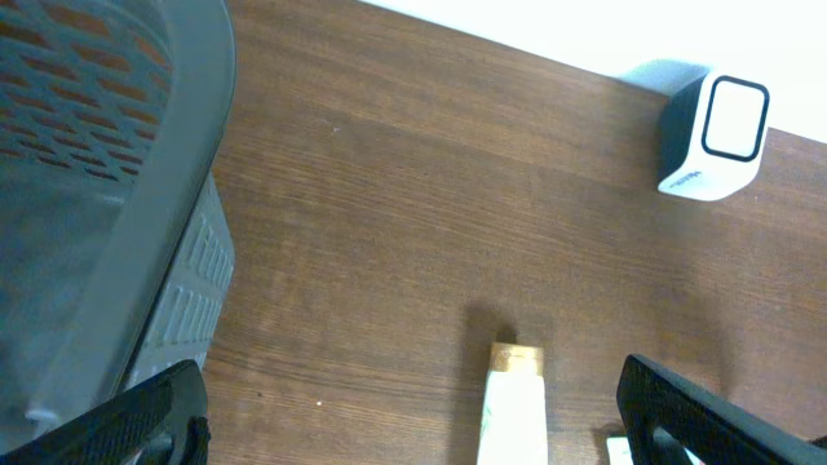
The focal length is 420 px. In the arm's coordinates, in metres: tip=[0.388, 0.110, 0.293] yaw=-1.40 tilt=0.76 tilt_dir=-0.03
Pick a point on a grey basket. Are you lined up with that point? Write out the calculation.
Grey basket: pixel (119, 65)
Where the gripper would land, going straight down: (350, 361)
Gap right in the picture ≈ -0.130 m
Gap up in the picture ≈ 0.140 m
Picture right, in the arm's axes = (cos(yaw), sin(yaw)) = (cos(-1.40), sin(-1.40)) = (0.170, -0.985)
Picture up, in the arm's axes = (-sin(yaw), cos(yaw)) = (0.985, 0.170)
Move = gap right · picture right + gap up · picture up = -0.130 · (0.170, -0.985) + 0.140 · (0.985, 0.170) = (0.116, 0.152) m
Target = tip + move = (0.388, 0.110) + (0.116, 0.152) = (0.504, 0.262) m
Distance to move = √(0.116² + 0.152²) = 0.191 m
Lined up (within 0.02 m)? 0.191 ≥ 0.02, so no
